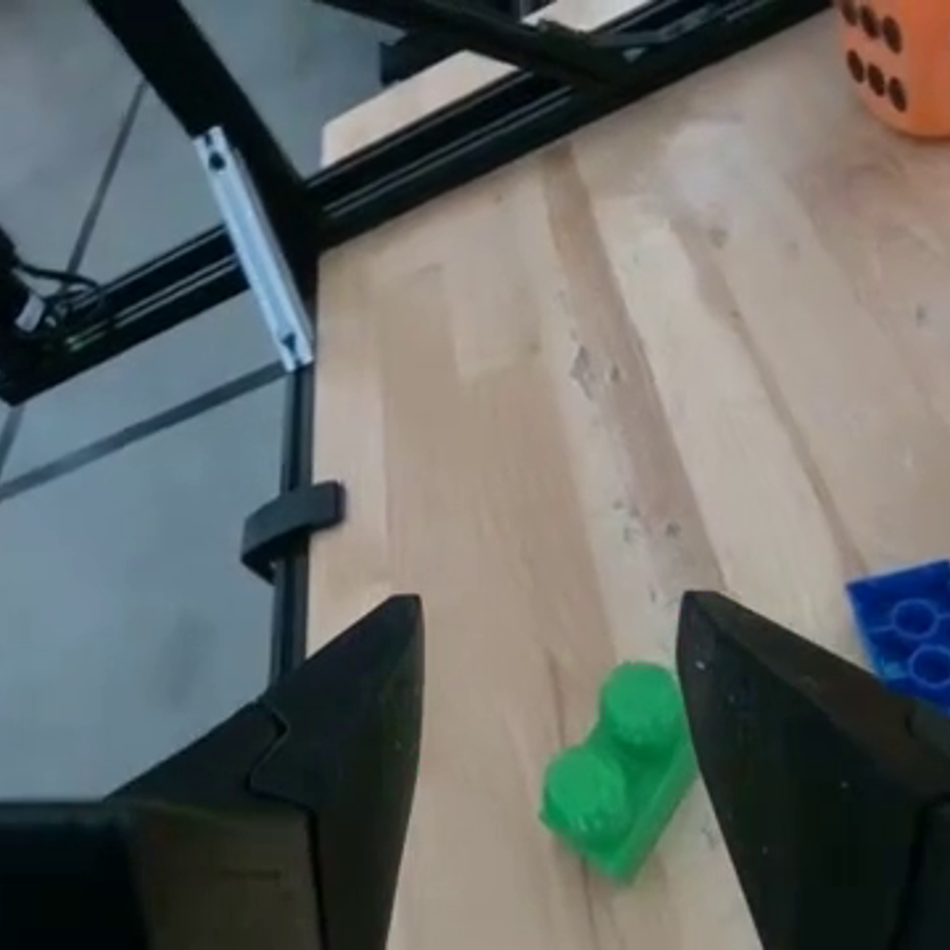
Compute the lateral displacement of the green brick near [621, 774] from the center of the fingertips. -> Roughly 0.037 m right.
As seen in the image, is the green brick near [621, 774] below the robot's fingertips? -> Yes.
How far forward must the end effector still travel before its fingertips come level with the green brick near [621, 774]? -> Still 0.115 m.
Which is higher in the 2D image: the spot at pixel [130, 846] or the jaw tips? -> The jaw tips are higher in the 2D image.
